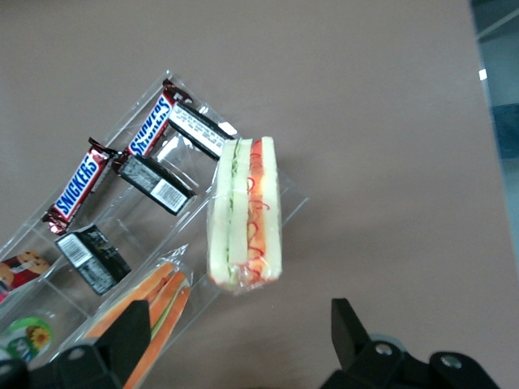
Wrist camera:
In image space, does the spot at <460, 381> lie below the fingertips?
Yes.
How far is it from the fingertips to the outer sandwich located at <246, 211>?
102 mm.
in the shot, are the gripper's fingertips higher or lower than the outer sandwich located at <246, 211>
Lower.
